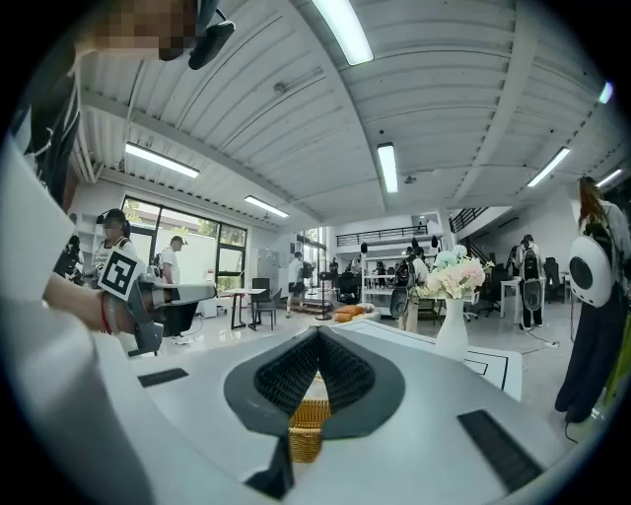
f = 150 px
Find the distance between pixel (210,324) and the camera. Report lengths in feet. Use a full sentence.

The distance between the camera and pixel (210,324) comes out to 8.5 feet.

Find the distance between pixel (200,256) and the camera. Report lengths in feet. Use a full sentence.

The distance between the camera and pixel (200,256) comes out to 11.1 feet.

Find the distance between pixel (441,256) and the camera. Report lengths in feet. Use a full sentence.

The distance between the camera and pixel (441,256) comes out to 1.3 feet.

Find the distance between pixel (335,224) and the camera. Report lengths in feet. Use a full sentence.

The distance between the camera and pixel (335,224) comes out to 14.9 feet.

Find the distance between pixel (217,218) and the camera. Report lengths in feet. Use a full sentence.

The distance between the camera and pixel (217,218) comes out to 12.3 feet.

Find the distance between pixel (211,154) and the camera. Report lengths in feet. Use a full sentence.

The distance between the camera and pixel (211,154) comes out to 5.7 feet.

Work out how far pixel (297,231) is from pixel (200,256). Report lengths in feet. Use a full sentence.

The distance of pixel (297,231) from pixel (200,256) is about 10.0 feet.

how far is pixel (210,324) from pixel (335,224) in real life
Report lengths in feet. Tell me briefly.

Straight-line distance, pixel (335,224) to pixel (210,324): 13.8 feet.

